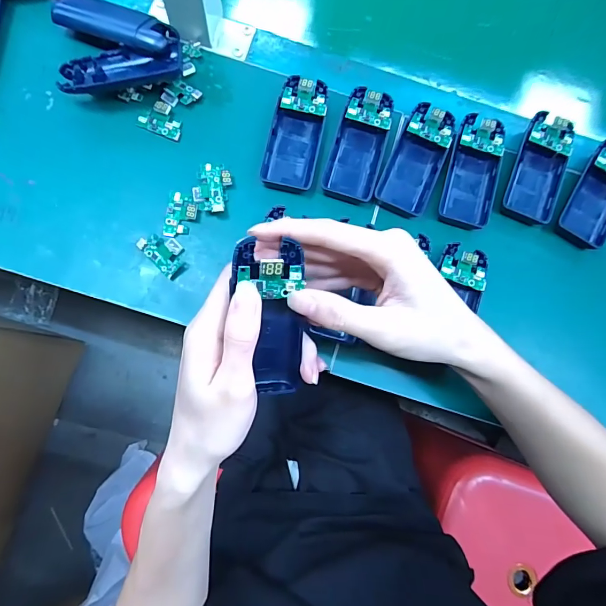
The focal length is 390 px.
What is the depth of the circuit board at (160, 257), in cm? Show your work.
Opposite edges: (140, 237), (177, 274)
Physical size ≈ 4.4 cm
Size in the image = √((177 - 140)² + (274 - 237)²) = 52 px
Distance = focal length × physical size / size in the image = 390 × 4.4 / 52 = 33.0 cm
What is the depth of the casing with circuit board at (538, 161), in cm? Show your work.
Opposite edges: (558, 116), (522, 222)
Physical size ≈ 10.0 cm
Size in the image = √((558 - 522)² + (222 - 116)²) = 112 px
Distance = focal length × physical size / size in the image = 390 × 10.0 / 112 = 34.8 cm
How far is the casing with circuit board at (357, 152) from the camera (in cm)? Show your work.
Opposite edges: (377, 90), (343, 200)
Physical size ≈ 10.2 cm
Size in the image = √((377 - 343)² + (200 - 90)²) = 115 px
Distance = focal length × physical size / size in the image = 390 × 10.2 / 115 = 34.6 cm
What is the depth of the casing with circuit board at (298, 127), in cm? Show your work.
Opposite edges: (308, 78), (283, 189)
Physical size ≈ 10.2 cm
Size in the image = √((308 - 283)² + (189 - 78)²) = 114 px
Distance = focal length × physical size / size in the image = 390 × 10.2 / 114 = 34.9 cm
